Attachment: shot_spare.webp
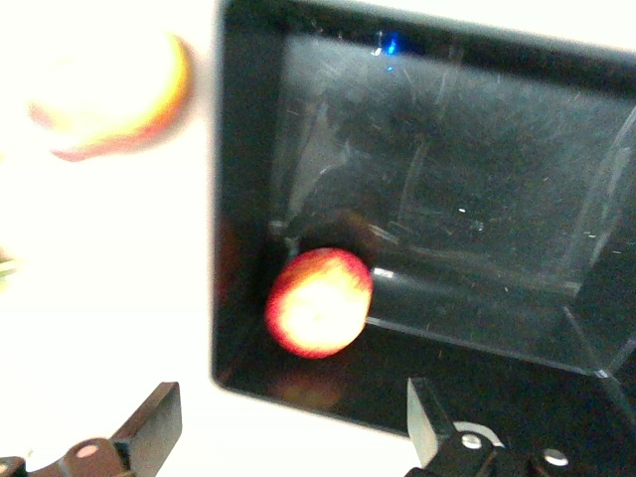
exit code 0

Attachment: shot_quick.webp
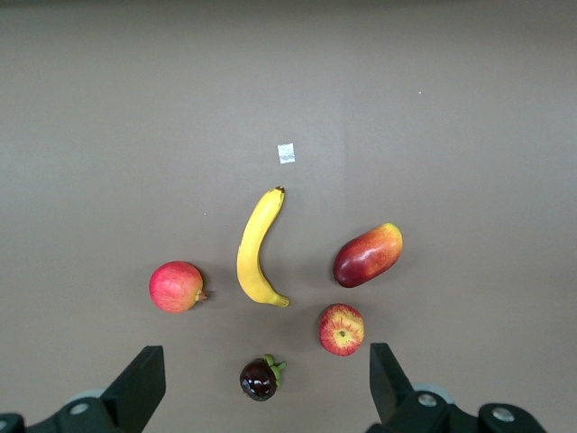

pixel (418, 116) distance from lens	54 centimetres
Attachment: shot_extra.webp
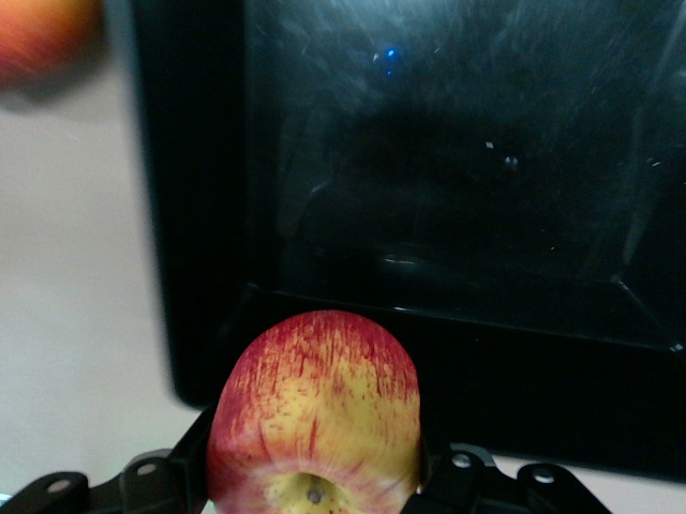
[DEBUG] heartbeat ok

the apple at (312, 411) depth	12 centimetres
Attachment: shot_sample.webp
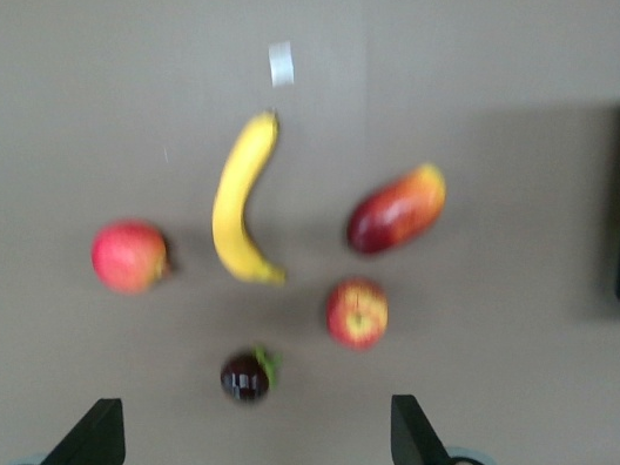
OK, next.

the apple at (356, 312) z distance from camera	50 centimetres
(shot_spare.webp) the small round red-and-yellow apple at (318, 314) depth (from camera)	27 centimetres
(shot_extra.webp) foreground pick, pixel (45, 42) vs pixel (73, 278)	Pixel (45, 42)
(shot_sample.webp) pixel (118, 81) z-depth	49 centimetres
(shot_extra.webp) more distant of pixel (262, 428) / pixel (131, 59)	Pixel (131, 59)
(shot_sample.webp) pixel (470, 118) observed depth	51 centimetres
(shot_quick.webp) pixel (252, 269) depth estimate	54 centimetres
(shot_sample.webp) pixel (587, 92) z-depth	50 centimetres
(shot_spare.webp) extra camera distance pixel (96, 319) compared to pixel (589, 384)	13 centimetres
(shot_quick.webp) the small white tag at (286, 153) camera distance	55 centimetres
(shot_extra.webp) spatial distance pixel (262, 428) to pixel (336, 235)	17 centimetres
